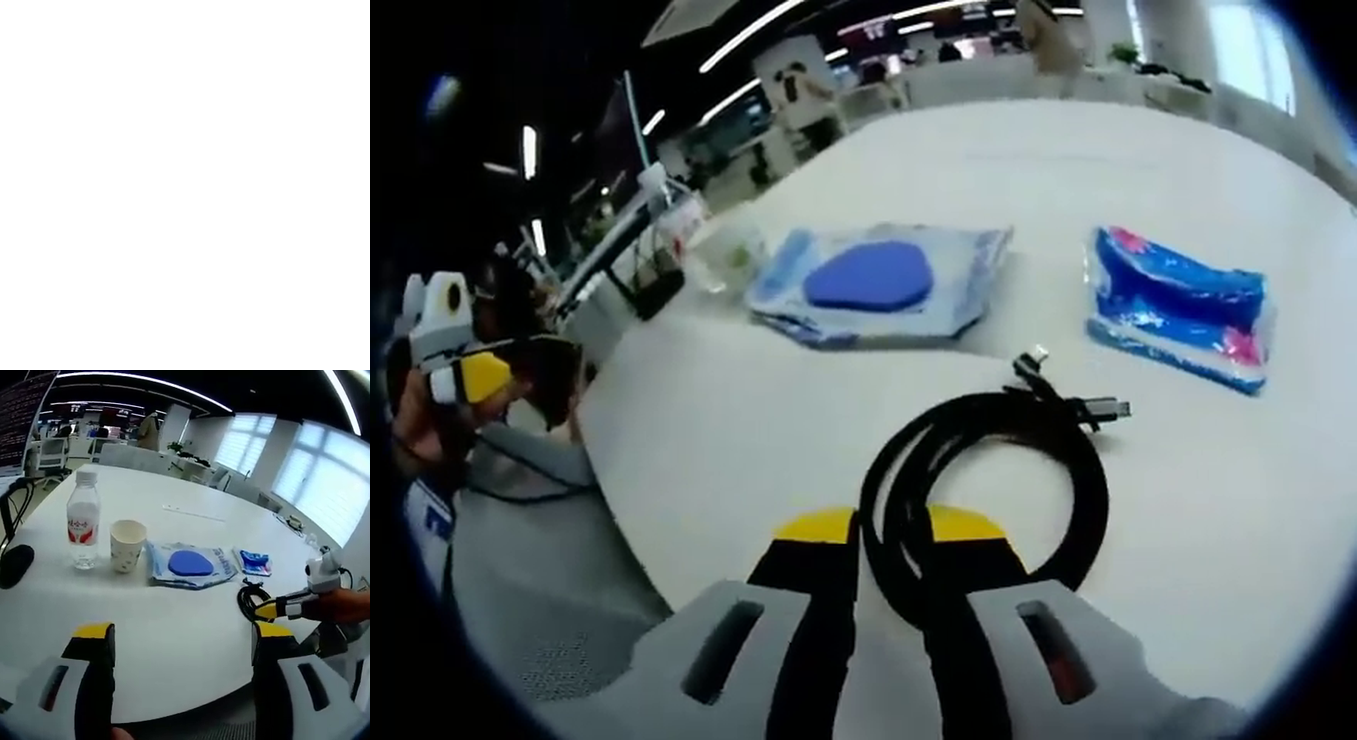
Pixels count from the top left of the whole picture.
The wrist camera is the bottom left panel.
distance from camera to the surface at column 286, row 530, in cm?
115.7 centimeters
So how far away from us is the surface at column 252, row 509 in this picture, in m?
1.220 meters
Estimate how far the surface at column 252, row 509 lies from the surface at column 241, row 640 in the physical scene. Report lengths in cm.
119.0 centimeters
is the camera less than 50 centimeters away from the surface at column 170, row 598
Yes
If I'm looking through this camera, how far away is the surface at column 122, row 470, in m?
0.865 meters
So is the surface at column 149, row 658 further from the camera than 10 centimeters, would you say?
Yes
